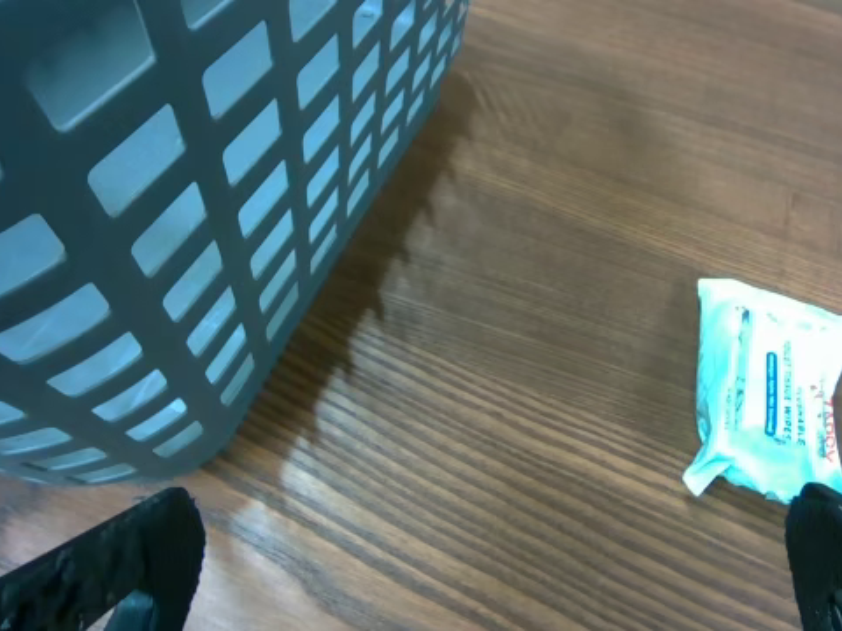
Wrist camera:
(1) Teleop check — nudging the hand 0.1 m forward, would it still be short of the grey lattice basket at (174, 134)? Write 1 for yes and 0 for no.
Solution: 0
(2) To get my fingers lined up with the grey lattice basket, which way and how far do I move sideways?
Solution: left 0.072 m
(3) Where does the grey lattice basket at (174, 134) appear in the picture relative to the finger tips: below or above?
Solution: above
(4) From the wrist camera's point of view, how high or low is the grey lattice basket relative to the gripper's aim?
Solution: up 0.053 m
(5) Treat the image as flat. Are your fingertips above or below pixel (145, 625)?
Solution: above
